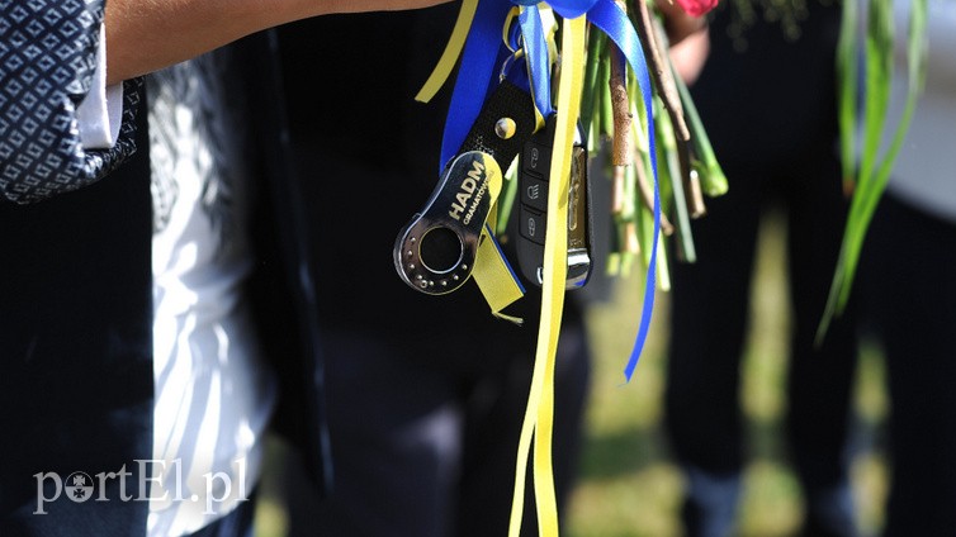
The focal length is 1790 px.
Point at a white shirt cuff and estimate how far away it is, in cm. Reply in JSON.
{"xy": [100, 108], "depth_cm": 80.0}
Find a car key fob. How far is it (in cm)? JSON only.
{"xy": [538, 209], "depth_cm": 83.8}
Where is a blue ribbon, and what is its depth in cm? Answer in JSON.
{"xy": [637, 63], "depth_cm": 83.4}
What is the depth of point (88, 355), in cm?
88.8
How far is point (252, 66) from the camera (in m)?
0.979
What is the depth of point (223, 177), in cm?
97.7
